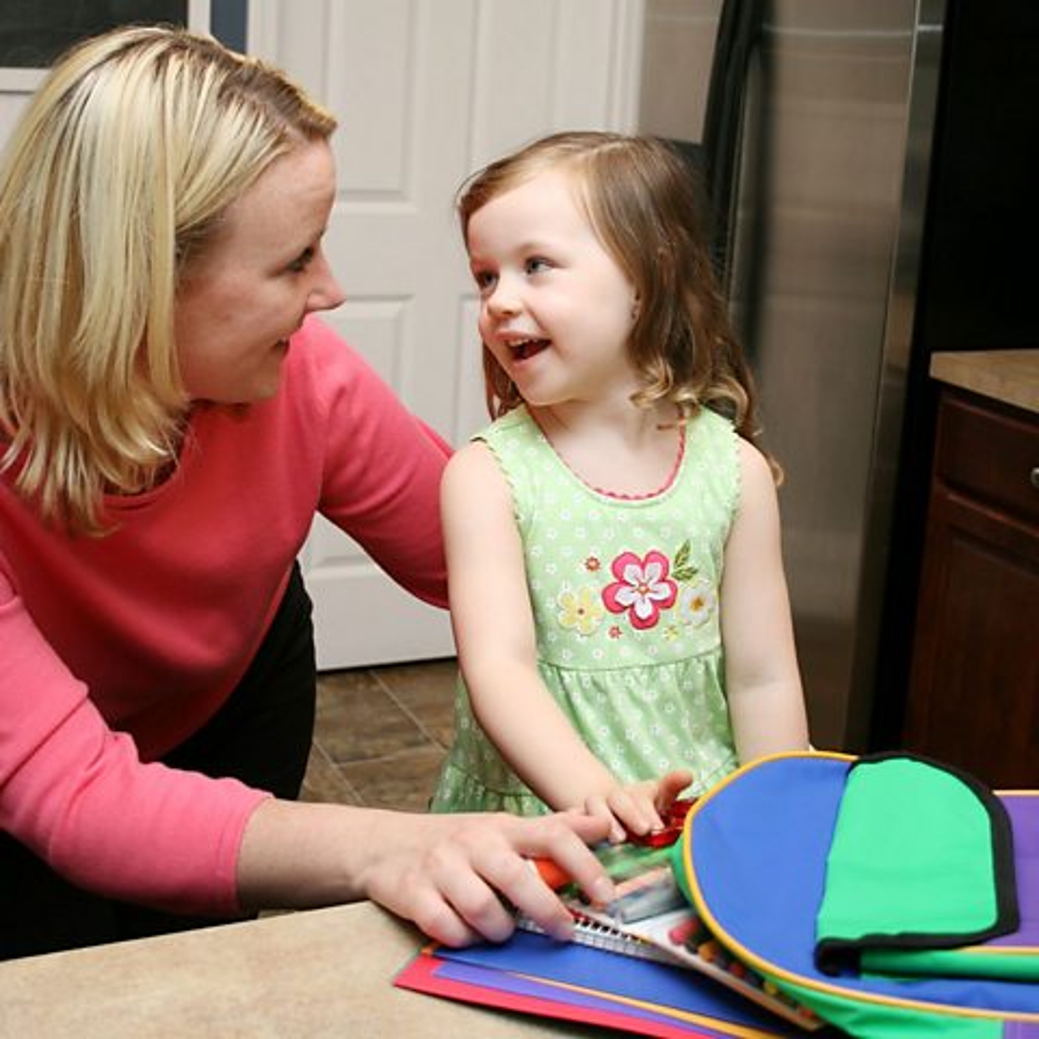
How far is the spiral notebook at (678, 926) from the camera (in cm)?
97.3
